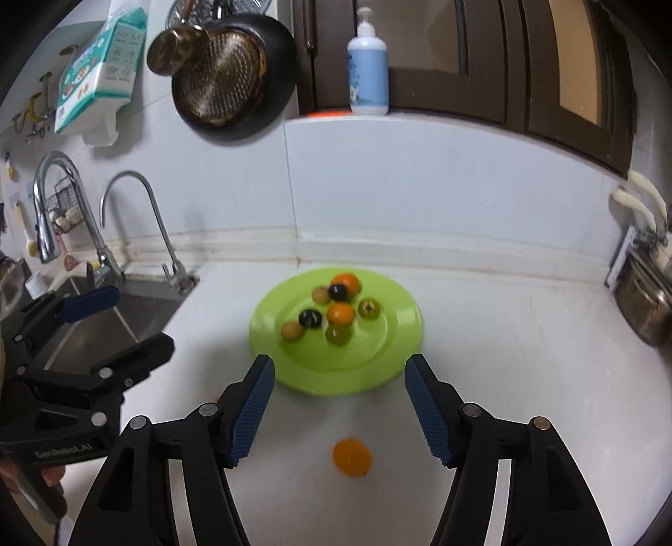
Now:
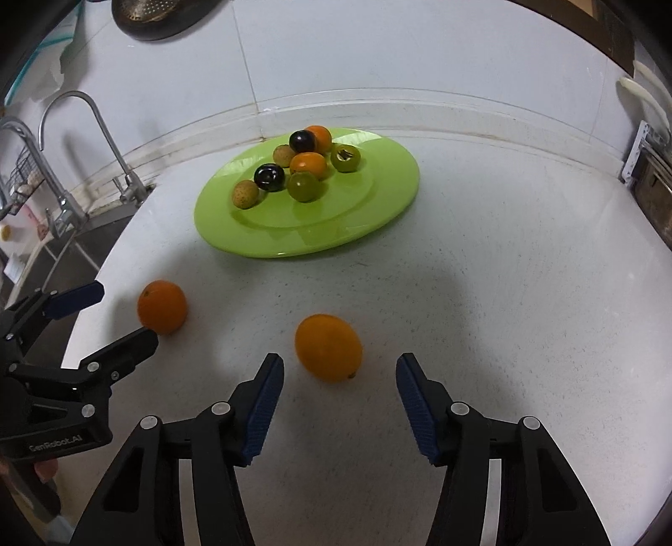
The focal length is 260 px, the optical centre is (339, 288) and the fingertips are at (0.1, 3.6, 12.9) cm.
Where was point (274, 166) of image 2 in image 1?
[315, 312]
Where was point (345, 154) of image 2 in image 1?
[369, 308]
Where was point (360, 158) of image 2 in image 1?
[380, 310]
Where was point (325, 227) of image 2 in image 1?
[351, 373]
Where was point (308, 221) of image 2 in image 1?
[339, 365]
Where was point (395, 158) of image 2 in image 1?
[407, 310]
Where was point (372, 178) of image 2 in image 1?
[388, 326]
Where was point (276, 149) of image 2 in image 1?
[315, 290]
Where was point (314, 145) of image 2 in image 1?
[346, 297]
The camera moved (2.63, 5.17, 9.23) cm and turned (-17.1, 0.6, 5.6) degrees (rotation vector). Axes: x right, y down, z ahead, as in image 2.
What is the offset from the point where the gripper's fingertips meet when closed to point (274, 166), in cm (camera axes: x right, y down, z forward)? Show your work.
Same point in image 1: (315, 312)
Lens distortion: too large to triangulate
Depth ~ 21.8 cm
Right of the camera ~ -6.0 cm
Down from the camera ~ -11.4 cm
Offset = (right, down, depth) - fingertips = (-6.0, -11.4, 21.8) - (0.1, 3.6, 12.9) = (-6.1, -15.0, 8.9) cm
Is that point where the fingertips would close? no
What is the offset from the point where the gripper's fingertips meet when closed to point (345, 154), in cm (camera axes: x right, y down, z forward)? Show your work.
Same point in image 1: (369, 308)
Lens distortion: too large to triangulate
Depth ~ 22.4 cm
Right of the camera ~ 0.6 cm
Down from the camera ~ -12.8 cm
Offset = (right, down, depth) - fingertips = (0.6, -12.8, 22.4) - (0.1, 3.6, 12.9) = (0.5, -16.4, 9.5) cm
Is that point where the fingertips would close? no
